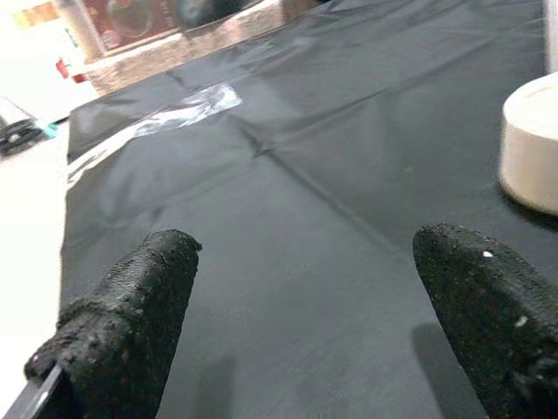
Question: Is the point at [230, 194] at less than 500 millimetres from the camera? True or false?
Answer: True.

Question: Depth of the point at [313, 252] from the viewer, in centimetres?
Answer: The estimated depth of the point at [313, 252] from the camera is 16.0 centimetres.

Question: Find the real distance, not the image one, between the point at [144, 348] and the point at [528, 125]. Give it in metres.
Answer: From the point at [144, 348] to the point at [528, 125] it is 0.148 metres.

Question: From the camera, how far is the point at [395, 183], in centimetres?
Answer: Seen from the camera, the point at [395, 183] lies at a depth of 18.1 centimetres.

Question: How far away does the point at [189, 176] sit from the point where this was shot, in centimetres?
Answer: From the lens, the point at [189, 176] is about 24.2 centimetres away.

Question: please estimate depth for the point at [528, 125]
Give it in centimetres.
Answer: The point at [528, 125] lies at roughly 13.4 centimetres from the camera.

